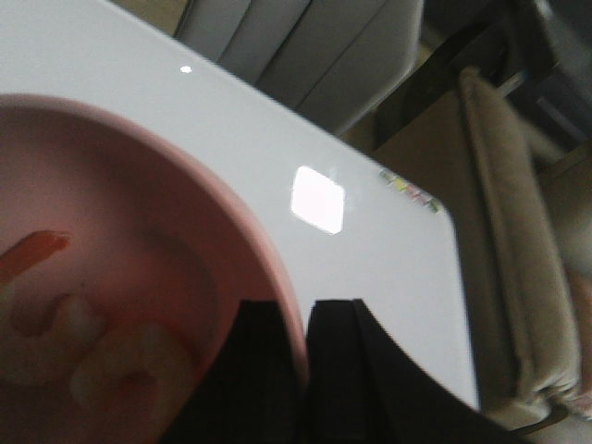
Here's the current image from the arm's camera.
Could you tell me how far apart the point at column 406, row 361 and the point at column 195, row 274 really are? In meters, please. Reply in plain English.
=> The distance of the point at column 406, row 361 from the point at column 195, row 274 is about 0.095 m.
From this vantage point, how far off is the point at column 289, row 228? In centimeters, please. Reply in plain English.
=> The estimated depth of the point at column 289, row 228 from the camera is 57.4 cm.
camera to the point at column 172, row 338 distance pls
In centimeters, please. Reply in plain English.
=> Looking through the camera, the point at column 172, row 338 is about 16.5 cm away.
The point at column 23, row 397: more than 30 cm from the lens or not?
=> no
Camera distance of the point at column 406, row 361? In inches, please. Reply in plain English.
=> The range from the camera to the point at column 406, row 361 is 3.5 in.
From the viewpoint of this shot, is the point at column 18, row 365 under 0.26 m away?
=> yes
